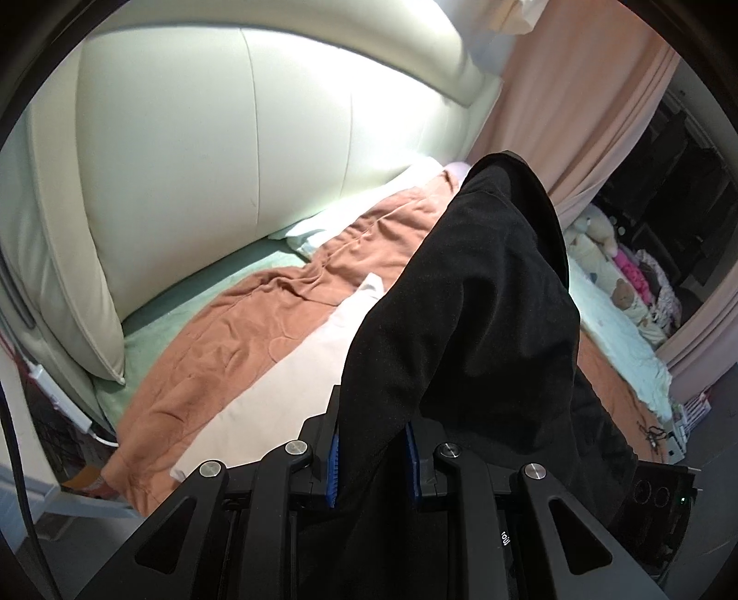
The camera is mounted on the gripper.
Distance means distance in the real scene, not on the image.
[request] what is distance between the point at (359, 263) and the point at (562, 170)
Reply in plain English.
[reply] In the real scene, the point at (359, 263) and the point at (562, 170) are separated by 140.0 cm, point to point.
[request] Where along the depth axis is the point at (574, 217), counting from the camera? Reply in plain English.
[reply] By my estimate, the point at (574, 217) is 124.0 cm from the camera.
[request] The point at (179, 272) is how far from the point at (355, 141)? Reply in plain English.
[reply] The segment joining the point at (355, 141) and the point at (179, 272) has a length of 45.9 cm.
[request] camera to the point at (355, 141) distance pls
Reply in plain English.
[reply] The point at (355, 141) sits 55.1 cm from the camera.
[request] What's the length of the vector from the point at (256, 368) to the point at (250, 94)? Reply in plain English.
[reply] The actual distance between the point at (256, 368) and the point at (250, 94) is close to 38.5 cm.
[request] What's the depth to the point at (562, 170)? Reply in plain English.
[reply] The point at (562, 170) is at a depth of 111.8 cm.
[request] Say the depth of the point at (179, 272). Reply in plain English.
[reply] From where the picture was taken, the point at (179, 272) is about 35.2 cm away.
